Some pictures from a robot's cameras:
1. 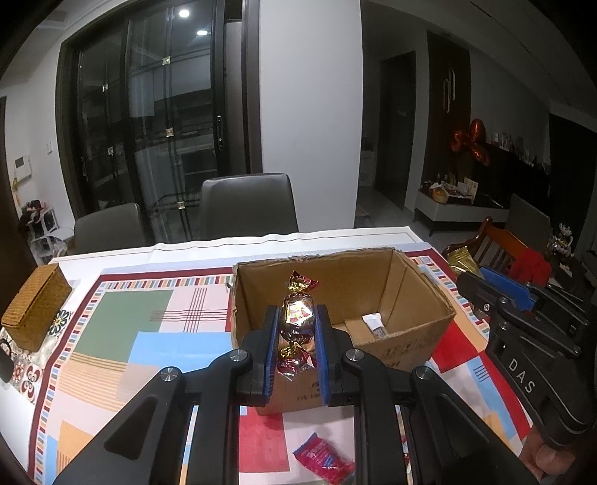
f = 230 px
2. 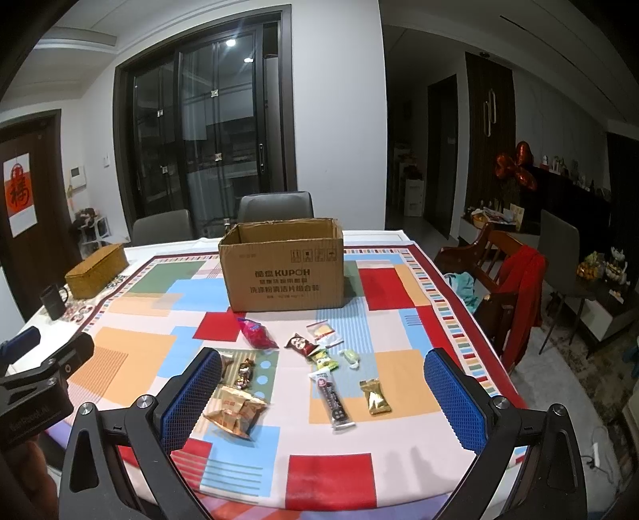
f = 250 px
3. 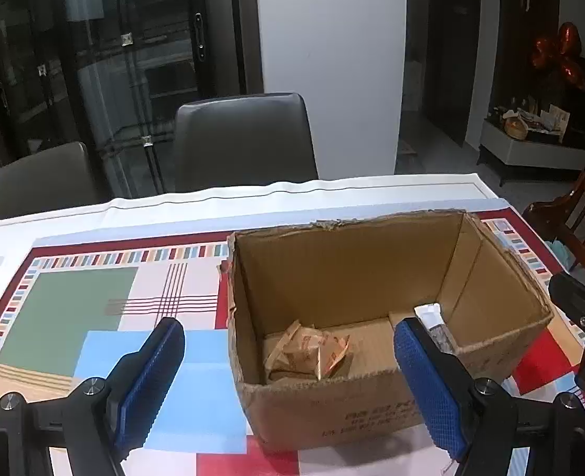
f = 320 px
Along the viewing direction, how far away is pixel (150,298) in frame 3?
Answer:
41.5 cm.
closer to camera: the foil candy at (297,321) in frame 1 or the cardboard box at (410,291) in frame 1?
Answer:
It looks like the foil candy is nearer.
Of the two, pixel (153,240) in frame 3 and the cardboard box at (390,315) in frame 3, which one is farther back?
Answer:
Pixel (153,240) in frame 3 is farther.
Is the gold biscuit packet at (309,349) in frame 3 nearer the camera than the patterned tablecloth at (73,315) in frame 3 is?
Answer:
yes
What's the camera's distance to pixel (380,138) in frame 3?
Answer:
Approximately 138.6 cm.
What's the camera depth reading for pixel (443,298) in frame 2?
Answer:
The depth is 51.0 cm.
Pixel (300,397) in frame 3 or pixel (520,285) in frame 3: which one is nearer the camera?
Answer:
Pixel (300,397) in frame 3.
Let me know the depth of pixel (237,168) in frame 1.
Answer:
That's 134.1 cm.
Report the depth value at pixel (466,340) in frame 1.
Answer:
About 32.3 cm from the camera.
